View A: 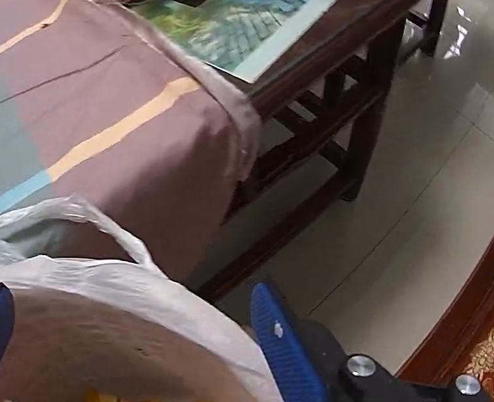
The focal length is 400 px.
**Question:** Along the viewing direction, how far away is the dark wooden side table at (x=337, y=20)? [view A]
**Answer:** 0.333 m

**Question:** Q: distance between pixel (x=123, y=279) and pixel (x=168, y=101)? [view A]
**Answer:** 0.137 m

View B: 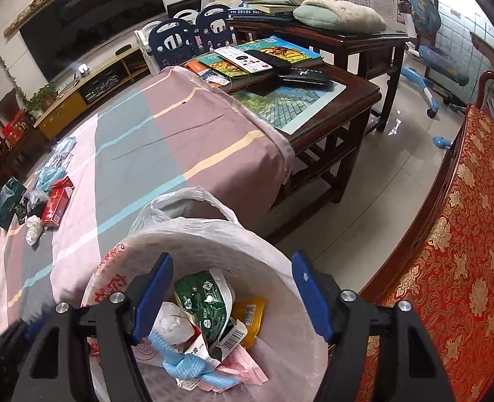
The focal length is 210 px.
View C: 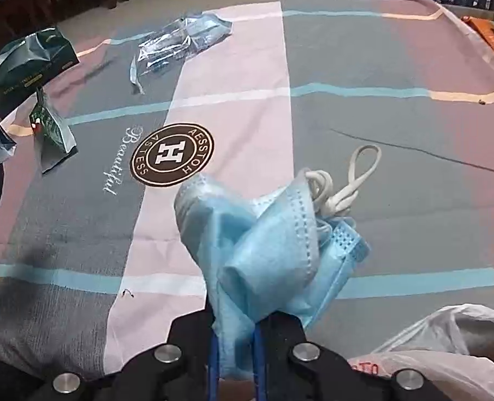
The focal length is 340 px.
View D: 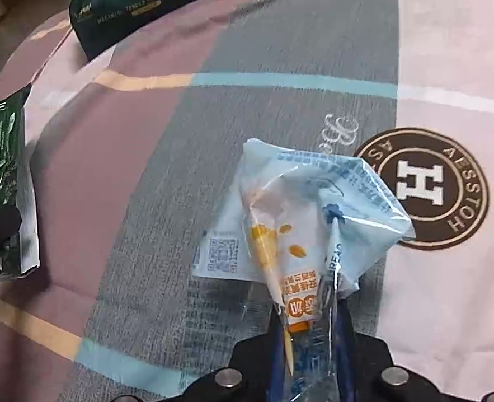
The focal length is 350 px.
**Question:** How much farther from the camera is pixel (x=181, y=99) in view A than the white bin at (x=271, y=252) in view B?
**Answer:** 0.086 m

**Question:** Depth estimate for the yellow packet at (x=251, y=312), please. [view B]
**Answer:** 0.296 m

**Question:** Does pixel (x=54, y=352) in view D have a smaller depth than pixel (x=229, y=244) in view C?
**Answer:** No

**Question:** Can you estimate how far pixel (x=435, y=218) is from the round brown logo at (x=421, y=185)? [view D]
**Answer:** 0.021 m

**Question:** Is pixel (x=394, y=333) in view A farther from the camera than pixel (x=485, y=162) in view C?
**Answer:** Yes

